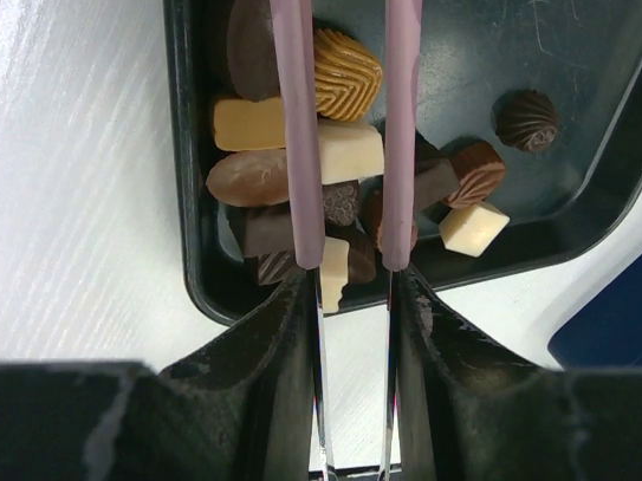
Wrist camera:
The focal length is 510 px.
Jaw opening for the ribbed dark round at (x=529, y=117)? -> roughly 2.6cm
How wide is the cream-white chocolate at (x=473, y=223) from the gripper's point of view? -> roughly 3.0cm
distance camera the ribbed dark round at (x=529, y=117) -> roughly 23.0cm
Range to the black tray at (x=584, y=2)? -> roughly 21.9cm
